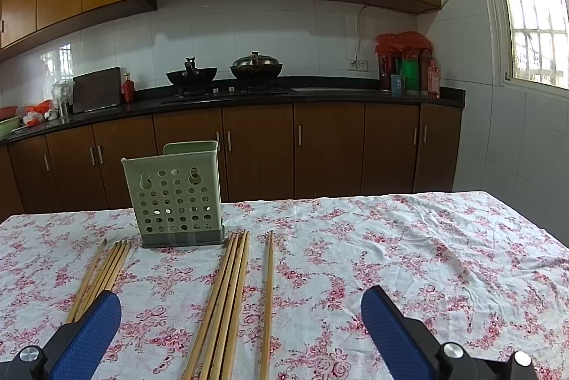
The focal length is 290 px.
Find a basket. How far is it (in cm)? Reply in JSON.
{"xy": [175, 198], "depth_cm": 38.3}
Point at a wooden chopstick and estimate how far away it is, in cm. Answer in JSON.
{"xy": [230, 349], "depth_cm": 24.3}
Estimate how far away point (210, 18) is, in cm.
165.8
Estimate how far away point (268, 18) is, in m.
1.66
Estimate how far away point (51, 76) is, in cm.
176.6
